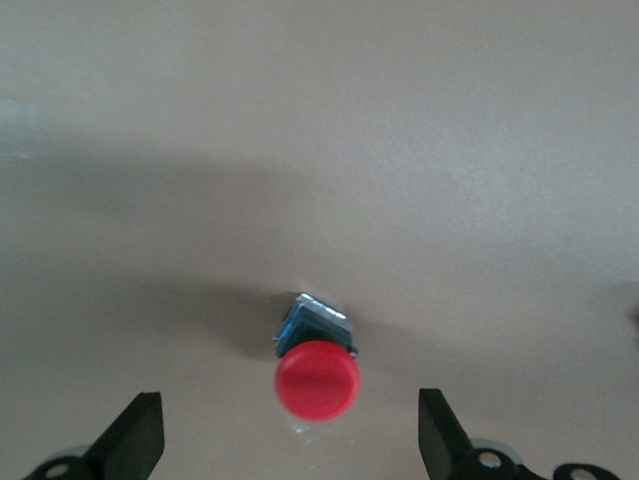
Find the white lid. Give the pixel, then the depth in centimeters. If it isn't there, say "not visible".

not visible

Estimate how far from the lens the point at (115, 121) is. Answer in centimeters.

24.4cm

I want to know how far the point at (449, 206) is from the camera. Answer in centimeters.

26.2cm

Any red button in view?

yes

